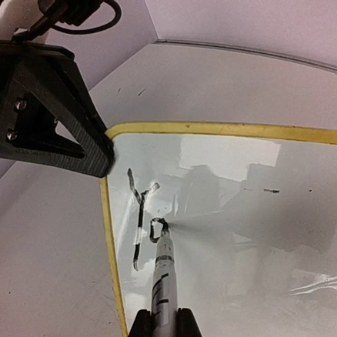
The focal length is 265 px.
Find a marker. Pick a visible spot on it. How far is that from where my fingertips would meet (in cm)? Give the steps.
Where the fingertips would meet: at (171, 318), depth ≈ 9.4 cm
Marker: at (162, 269), depth ≈ 11.1 cm
Forward = object depth − fingertip depth = 11.1 − 9.4 = 1.7 cm
Right of the fingertips ≈ -0.4 cm
Down from the fingertips ≈ -1.5 cm
Distance = √(forward² + right² + down²) = √(1.7² + (-0.4)² + (-1.5)²) = 2.3 cm
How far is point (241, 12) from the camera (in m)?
0.465
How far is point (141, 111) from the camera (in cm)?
45.9
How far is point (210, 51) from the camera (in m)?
0.532
